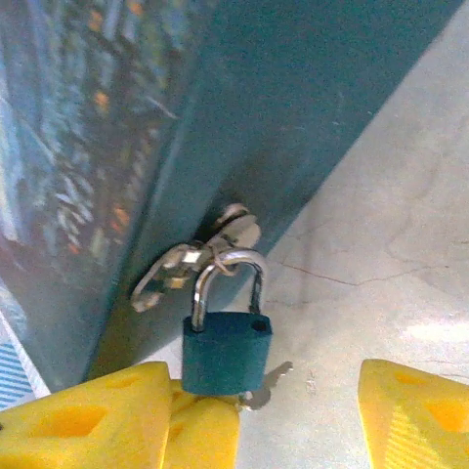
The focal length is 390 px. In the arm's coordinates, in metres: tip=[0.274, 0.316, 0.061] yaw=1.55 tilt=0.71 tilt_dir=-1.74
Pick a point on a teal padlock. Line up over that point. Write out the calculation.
Teal padlock: at (226, 352)
Where the gripper would land: (359, 299)
Error right in the picture: about -0.012 m
Error up in the picture: about 0.002 m
Picture right, in the arm's axes = (cos(yaw), sin(yaw)) = (cos(1.55), sin(1.55)) = (0.021, 1.000)
Picture up, in the arm's axes = (-sin(yaw), cos(yaw)) = (-1.000, 0.021)
Move = error right * picture right + error up * picture up = -0.012 * (0.021, 1.000) + 0.002 * (-1.000, 0.021) = (-0.002, -0.012) m
New position = tip + move = (0.274, 0.316) + (-0.002, -0.012) = (0.272, 0.304) m
Length of the move = sqrt((-0.002)^2 + (-0.012)^2) = 0.012 m
Lined up to begin with (within 0.02 m)? 0.012 < 0.02, so yes
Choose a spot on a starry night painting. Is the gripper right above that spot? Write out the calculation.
Starry night painting: at (66, 147)
Where the gripper would land: (359, 299)
Error right in the picture: about -0.028 m
Error up in the picture: about 0.056 m
Picture right, in the arm's axes = (cos(yaw), sin(yaw)) = (cos(1.55), sin(1.55)) = (0.021, 1.000)
Picture up, in the arm's axes = (-sin(yaw), cos(yaw)) = (-1.000, 0.021)
Move = error right * picture right + error up * picture up = -0.028 * (0.021, 1.000) + 0.056 * (-1.000, 0.021) = (-0.057, -0.027) m
New position = tip + move = (0.274, 0.316) + (-0.057, -0.027) = (0.217, 0.289) m
Length of the move = sqrt((-0.057)^2 + (-0.027)^2) = 0.063 m
Lined up (within 0.02 m)? 0.063 >= 0.02, so no
